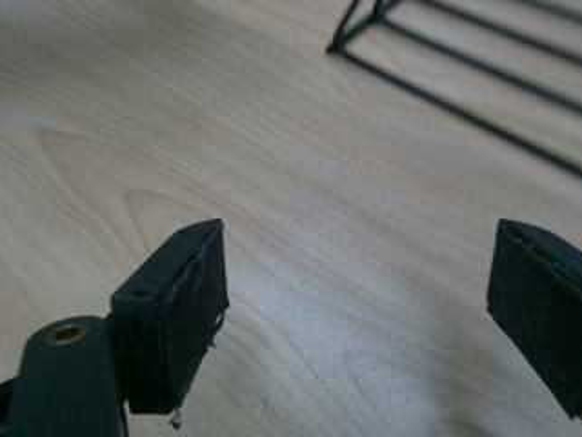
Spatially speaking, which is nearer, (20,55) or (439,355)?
(439,355)

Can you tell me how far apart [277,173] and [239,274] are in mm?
42

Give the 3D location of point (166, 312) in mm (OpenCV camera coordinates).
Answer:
(-20, 15, 66)

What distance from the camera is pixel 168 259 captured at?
7.7 centimetres

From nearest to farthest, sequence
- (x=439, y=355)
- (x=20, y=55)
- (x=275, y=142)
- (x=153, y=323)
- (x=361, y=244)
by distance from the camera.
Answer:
(x=153, y=323) → (x=439, y=355) → (x=361, y=244) → (x=275, y=142) → (x=20, y=55)

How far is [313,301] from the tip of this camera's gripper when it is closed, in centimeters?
2.7

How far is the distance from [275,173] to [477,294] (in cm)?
8.3

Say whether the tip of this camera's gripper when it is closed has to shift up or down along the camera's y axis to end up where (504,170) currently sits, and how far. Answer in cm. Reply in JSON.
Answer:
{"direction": "up", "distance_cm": 2.5}

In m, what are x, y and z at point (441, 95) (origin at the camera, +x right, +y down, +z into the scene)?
(0.065, -0.053, 0.165)

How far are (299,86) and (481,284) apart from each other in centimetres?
11.3

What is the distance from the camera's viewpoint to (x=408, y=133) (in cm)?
15.7

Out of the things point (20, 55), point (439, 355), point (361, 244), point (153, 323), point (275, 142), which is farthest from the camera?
point (20, 55)

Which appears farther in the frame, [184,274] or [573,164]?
[573,164]

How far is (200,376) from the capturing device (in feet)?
0.385

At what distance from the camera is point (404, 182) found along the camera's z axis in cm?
14.5

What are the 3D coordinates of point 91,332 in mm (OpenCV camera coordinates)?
(-31, 18, 65)

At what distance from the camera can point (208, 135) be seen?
0.166 meters

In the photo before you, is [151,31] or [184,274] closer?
[184,274]

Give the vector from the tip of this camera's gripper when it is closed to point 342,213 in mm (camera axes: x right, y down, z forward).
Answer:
(0, -8, 29)

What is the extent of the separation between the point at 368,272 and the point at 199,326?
65mm

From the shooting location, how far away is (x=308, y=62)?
0.185 metres

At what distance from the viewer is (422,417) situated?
10.5 centimetres

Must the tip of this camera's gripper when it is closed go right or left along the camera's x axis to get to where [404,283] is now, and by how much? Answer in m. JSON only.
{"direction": "right", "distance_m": 0.018}

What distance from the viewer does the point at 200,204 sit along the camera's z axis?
0.149 m

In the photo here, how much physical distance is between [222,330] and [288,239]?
3.7 centimetres

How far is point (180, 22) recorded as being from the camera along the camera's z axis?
210 millimetres
